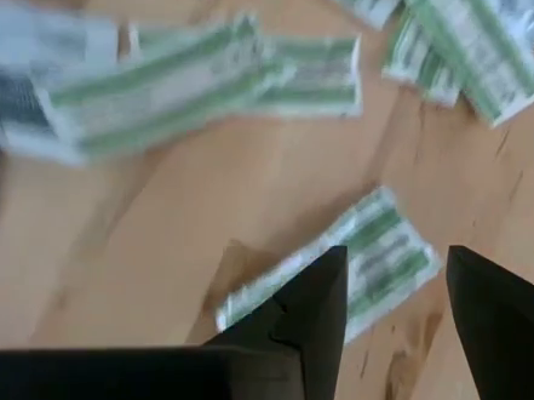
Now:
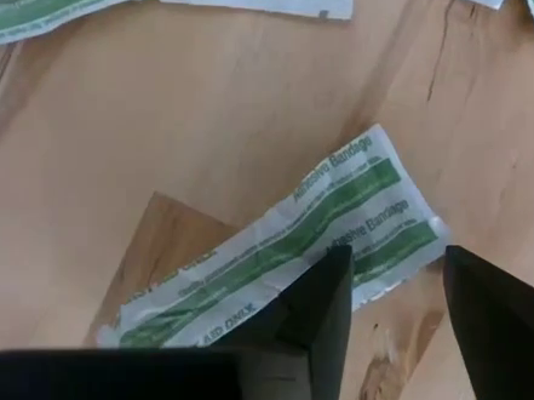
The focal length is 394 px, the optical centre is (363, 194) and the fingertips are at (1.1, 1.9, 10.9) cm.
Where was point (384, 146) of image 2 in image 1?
[389, 198]
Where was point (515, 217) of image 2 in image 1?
[483, 240]
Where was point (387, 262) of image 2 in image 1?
[399, 280]
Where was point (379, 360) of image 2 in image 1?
[398, 354]
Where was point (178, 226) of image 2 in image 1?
[248, 258]
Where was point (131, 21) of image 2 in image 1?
[219, 128]
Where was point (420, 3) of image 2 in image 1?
[403, 106]
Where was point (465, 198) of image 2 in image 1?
[447, 230]
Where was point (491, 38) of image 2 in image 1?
[450, 123]
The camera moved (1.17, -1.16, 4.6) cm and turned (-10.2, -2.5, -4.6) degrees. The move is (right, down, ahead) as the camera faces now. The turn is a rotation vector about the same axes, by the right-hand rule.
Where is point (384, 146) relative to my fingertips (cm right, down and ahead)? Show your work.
Same point in image 1: (389, 198)
Lens distortion: small
Corrected for the turn = (389, 198) rotated by (10.2, 2.5, 4.6) degrees = (409, 130)
Disparity in x = 409 - 384 = 25 px
Pixels from centre = 409 - 363 = 46 px
Depth = (focal length * move right - pixels from centre * move ahead) / disparity = (394 * 1.17 - 46 * 4.6) / 25 = (460.98 - 211.6) / 25 = 249.38 / 25 = 10.0 cm
Right of the camera = (x - centre x) * depth / focal length = (384 - 363) * 10.0 / 394 = 0.5 cm
Down from the camera = (y - centre y) * depth / focal length = (146 - 194) * 10.0 / 394 = -1.2 cm
From the fingertips = (right, down, depth) - fingertips = (0.5, -1.2, 10.0) - (1.1, 1.9, 10.9) = (-0.6, -3.1, -0.9) cm
Between the fingers? no
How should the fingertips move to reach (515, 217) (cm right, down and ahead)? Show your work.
Same point in image 1: (483, 240)
Lens distortion: small
Corrected for the turn = (483, 240) rotated by (10.2, 2.5, 4.6) degrees = (500, 180)
Disparity in y = 180 - 217 = -37 px
Pixels from centre = 180 - 194 = -14 px
Depth = (focal length * move down - pixels from centre * move ahead) / disparity = (394 * (-1.16) - (-14) * 4.6) / (-37) = (-457.04 - (-64.4)) / (-37) = -392.64 / (-37) = 10.6 cm
Right of the camera = (x - centre x) * depth / focal length = (515 - 363) * 10.6 / 394 = 4.1 cm
Down from the camera = (y - centre y) * depth / focal length = (217 - 194) * 10.6 / 394 = 0.6 cm
From the fingertips = (right, down, depth) - fingertips = (4.1, 0.6, 10.6) - (1.1, 1.9, 10.9) = (3.0, -1.3, -0.3) cm
Between the fingers? maybe
